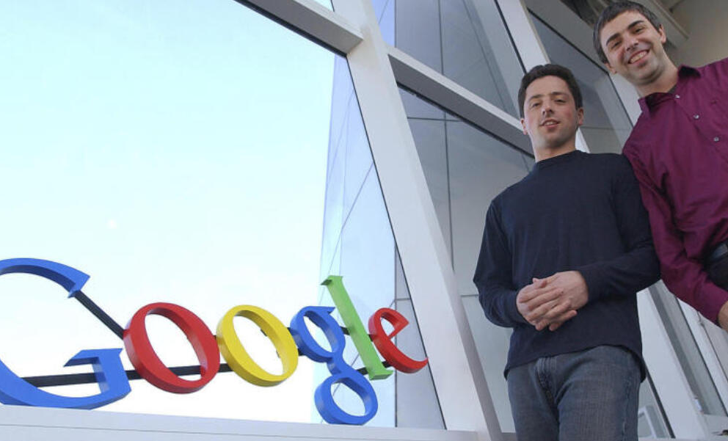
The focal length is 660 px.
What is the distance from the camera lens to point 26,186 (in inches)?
55.4

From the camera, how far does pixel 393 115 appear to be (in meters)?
2.19

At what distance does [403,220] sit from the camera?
2.10 metres

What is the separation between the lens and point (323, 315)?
5.67 feet

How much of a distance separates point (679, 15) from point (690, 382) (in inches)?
134

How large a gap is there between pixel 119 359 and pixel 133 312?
0.15 m

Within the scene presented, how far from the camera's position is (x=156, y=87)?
69.9 inches

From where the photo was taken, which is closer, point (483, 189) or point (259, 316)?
point (259, 316)

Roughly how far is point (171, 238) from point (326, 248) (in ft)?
1.61

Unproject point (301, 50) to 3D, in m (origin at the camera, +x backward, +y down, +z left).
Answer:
(-2.29, -0.59, 0.22)

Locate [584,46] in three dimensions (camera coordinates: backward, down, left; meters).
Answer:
(-4.49, -1.21, -1.53)

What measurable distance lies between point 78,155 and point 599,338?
1.20 meters

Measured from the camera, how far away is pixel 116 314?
135cm

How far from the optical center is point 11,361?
1184 mm

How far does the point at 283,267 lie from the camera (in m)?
1.77

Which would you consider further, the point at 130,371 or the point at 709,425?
the point at 709,425

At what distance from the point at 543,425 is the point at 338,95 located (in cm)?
140

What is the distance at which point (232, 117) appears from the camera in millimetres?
1919

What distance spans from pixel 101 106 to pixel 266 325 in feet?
2.20

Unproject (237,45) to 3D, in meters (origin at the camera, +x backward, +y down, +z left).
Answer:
(-2.09, -0.56, 0.40)

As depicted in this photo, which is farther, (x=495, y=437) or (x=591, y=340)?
(x=495, y=437)

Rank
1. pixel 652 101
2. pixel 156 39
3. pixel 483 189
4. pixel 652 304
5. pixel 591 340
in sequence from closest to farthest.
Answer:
pixel 591 340 → pixel 652 101 → pixel 156 39 → pixel 483 189 → pixel 652 304

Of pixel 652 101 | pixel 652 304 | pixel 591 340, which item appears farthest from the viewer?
pixel 652 304
